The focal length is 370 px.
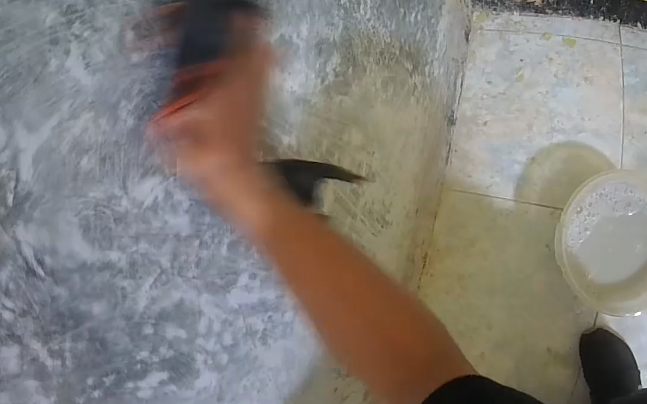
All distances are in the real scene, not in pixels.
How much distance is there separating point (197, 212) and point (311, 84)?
0.617ft

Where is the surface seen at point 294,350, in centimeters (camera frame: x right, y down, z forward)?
(-4.0, 18.9, 44.4)

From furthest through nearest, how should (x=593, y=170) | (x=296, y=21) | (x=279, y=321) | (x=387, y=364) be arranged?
(x=593, y=170), (x=279, y=321), (x=296, y=21), (x=387, y=364)

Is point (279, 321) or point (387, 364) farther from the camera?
point (279, 321)

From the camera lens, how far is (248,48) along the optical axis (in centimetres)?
29.5

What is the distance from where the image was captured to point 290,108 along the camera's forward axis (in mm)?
379

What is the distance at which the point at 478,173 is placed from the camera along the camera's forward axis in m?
0.700

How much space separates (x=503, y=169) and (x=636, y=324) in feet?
1.343

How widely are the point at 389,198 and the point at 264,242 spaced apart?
1.066ft

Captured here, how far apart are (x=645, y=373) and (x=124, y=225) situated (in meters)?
0.809

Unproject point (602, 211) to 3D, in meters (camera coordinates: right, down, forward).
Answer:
(0.430, 0.001, 0.449)

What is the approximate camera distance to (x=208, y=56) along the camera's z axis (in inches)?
9.80

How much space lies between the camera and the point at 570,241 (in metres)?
0.474

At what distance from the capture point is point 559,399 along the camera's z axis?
1.659 feet

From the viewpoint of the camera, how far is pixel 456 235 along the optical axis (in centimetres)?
70.9

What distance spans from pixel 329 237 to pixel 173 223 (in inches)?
5.24

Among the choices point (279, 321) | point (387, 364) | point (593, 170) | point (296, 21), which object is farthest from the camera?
point (593, 170)

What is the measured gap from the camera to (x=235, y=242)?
0.350 meters

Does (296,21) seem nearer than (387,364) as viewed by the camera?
No

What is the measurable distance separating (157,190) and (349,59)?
0.933ft

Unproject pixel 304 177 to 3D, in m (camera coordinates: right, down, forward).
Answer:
(-0.016, -0.021, 0.316)

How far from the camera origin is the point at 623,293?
41.0 centimetres
